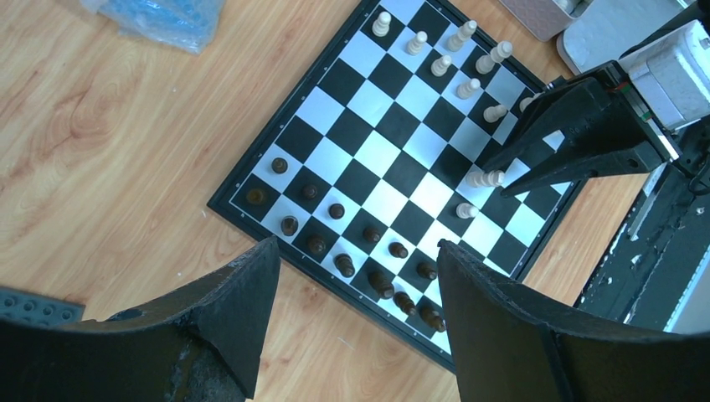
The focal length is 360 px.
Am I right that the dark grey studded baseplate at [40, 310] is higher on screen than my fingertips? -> no
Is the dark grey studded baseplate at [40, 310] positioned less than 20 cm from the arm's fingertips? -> no
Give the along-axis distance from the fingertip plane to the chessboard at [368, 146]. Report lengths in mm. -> 196
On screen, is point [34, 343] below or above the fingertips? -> below
